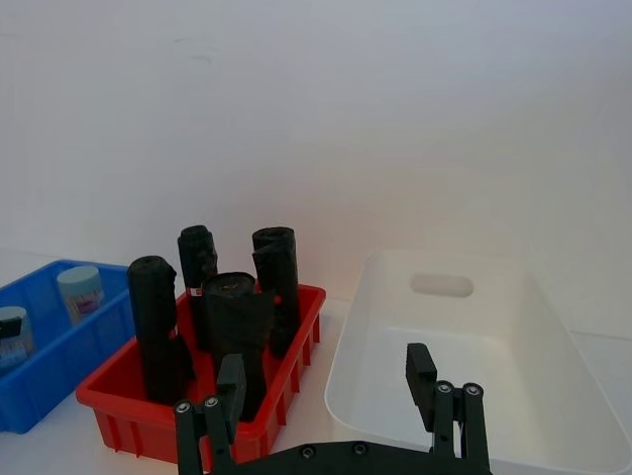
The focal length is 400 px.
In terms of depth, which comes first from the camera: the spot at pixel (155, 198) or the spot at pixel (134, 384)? spot at pixel (134, 384)
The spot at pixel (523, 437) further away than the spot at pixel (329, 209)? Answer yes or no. No
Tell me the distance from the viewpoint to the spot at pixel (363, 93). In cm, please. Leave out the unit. 49.1
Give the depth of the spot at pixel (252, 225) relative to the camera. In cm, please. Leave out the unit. 62.4
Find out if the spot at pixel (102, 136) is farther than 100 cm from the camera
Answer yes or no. No
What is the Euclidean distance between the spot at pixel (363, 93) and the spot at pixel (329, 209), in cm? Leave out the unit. 16.6
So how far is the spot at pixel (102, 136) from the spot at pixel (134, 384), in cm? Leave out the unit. 41.1
